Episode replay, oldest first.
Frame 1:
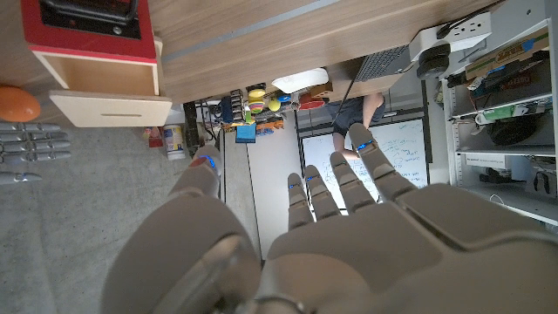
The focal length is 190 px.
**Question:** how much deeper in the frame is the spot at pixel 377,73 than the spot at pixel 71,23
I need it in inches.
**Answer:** 25.4 inches

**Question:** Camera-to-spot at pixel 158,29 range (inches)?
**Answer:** 13.5 inches

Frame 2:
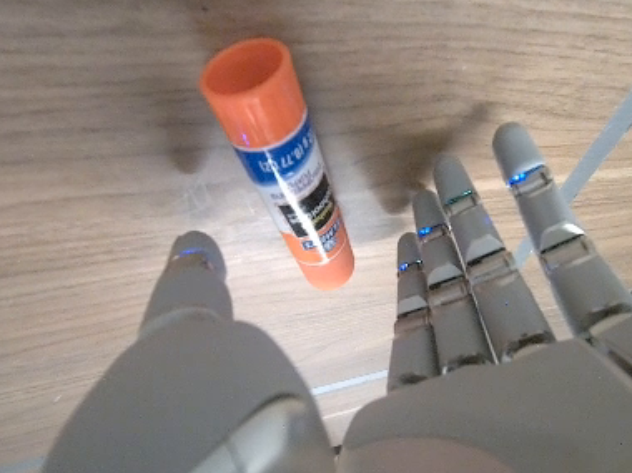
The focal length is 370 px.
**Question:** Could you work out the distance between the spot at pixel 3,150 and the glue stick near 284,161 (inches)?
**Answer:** 3.5 inches

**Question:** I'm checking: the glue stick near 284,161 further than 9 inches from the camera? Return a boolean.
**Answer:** false

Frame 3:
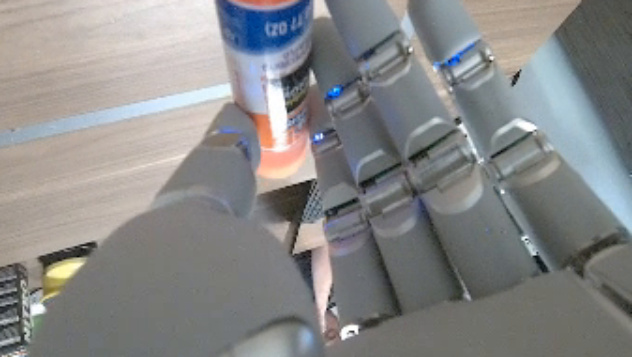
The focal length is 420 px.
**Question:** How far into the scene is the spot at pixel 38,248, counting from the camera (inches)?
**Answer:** 21.1 inches

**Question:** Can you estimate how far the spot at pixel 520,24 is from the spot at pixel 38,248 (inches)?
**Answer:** 24.6 inches

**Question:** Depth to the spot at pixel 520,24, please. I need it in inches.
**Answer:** 17.7 inches

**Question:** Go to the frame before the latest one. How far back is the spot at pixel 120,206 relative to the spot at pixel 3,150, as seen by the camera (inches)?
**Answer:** 0.9 inches

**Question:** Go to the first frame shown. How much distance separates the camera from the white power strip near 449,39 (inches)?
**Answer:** 18.2 inches

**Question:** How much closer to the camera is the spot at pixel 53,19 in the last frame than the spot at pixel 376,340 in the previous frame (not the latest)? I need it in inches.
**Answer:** 1.9 inches

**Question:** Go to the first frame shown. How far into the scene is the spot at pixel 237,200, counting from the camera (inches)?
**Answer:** 85.2 inches

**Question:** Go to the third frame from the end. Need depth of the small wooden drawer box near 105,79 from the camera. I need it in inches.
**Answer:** 12.3 inches

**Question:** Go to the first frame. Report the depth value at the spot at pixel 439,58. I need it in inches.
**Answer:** 18.4 inches

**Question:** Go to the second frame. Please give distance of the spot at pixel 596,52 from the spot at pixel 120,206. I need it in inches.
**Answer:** 8.0 inches

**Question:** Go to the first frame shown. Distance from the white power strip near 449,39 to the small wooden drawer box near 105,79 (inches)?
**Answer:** 28.2 inches

